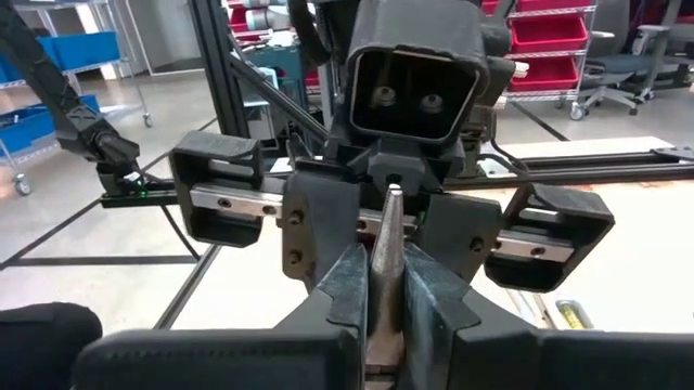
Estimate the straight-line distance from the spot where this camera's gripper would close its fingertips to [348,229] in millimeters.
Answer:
27

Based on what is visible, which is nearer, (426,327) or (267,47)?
(426,327)

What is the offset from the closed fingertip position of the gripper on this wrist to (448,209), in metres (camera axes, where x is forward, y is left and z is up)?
(0.024, -0.027, 0.014)

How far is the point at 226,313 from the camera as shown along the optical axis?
1.248 ft

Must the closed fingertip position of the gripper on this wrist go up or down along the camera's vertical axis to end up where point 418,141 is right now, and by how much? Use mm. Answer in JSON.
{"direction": "up", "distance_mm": 43}

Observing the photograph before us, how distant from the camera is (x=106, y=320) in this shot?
1.528 m

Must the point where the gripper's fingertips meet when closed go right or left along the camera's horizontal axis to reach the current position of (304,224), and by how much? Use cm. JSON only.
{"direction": "left", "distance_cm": 2.8}

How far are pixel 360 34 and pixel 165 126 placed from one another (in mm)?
4413

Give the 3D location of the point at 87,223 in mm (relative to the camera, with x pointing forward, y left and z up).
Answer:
(2322, 1751, -182)

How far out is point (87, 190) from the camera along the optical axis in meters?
2.837

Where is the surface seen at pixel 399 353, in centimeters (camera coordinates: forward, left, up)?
(9.6, -1.4, -4.3)

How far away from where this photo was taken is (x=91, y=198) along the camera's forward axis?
8.799 ft

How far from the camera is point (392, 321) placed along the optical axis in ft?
0.301

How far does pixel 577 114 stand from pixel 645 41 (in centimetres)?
88.3

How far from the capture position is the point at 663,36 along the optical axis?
10.146 feet

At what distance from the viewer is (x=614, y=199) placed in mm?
505

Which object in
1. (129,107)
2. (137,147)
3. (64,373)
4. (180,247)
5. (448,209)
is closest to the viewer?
(448,209)

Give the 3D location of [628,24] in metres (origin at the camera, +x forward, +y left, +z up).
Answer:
(3.120, -2.509, 1.548)

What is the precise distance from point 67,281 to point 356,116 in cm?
225.5

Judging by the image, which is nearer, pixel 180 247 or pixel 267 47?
pixel 180 247

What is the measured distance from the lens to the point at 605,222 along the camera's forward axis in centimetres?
14.1

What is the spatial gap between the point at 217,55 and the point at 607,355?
0.551 m

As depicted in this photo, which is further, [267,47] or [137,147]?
[267,47]

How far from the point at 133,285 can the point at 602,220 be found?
6.626 ft

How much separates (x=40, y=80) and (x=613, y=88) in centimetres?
434.7

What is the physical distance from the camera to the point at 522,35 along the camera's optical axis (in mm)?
3091

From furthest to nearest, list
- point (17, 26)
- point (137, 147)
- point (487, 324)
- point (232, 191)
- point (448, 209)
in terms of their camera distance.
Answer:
1. point (137, 147)
2. point (17, 26)
3. point (232, 191)
4. point (448, 209)
5. point (487, 324)
